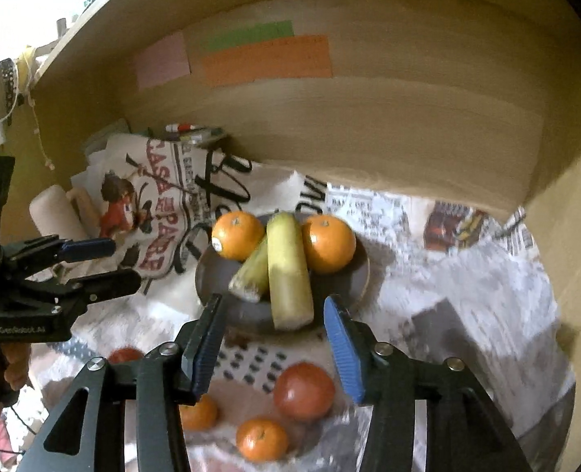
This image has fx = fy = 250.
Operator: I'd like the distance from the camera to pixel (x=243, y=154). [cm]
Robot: 41.5 centimetres.
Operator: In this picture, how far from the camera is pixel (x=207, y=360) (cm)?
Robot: 7.7 centimetres.
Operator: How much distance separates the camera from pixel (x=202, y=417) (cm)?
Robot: 14.5 centimetres.
